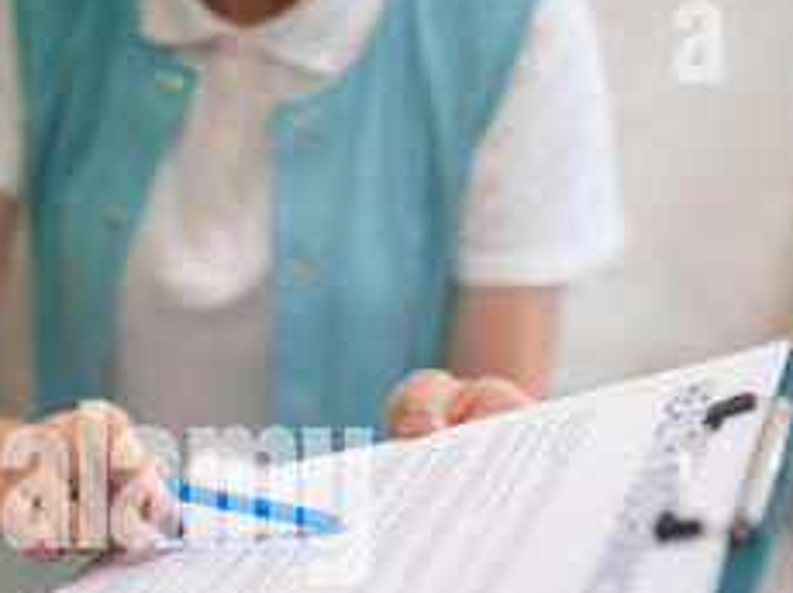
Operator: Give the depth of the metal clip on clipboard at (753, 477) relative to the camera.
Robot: 58.9cm
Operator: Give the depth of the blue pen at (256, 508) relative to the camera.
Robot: 72.3cm
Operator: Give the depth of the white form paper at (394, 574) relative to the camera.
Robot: 61.4cm
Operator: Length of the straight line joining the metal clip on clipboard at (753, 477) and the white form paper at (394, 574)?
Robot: 11.7cm
